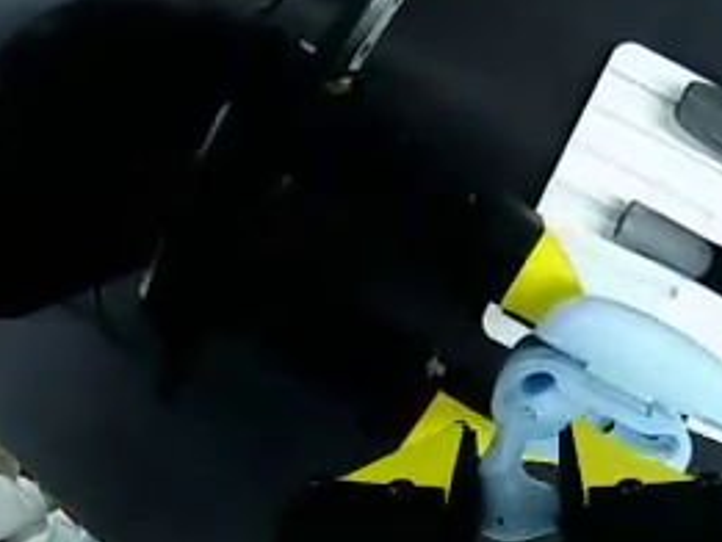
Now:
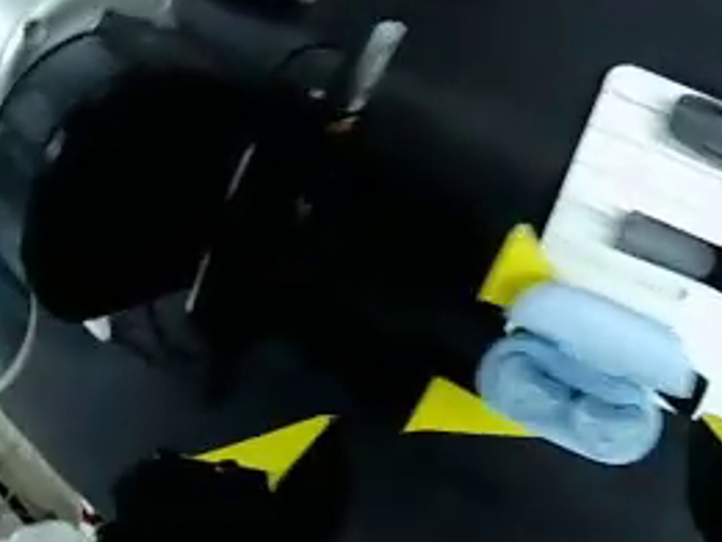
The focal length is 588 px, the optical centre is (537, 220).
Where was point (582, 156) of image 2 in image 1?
[580, 138]
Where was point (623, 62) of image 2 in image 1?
[629, 40]
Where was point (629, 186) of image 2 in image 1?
[628, 175]
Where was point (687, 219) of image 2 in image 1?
[688, 215]
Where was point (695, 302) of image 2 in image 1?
[689, 303]
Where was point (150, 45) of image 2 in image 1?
out of view
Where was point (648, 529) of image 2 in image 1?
hidden
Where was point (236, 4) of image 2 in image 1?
out of view
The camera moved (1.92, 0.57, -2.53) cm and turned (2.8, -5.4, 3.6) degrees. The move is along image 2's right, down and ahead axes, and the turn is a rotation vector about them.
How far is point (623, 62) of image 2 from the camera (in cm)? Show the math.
Same point in image 1: (629, 40)
Lens distortion: too large to triangulate
Depth ≈ 29.3 cm
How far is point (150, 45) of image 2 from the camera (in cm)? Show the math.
Same point in image 1: out of view, so can't triangulate
Depth ≈ 11.4 cm
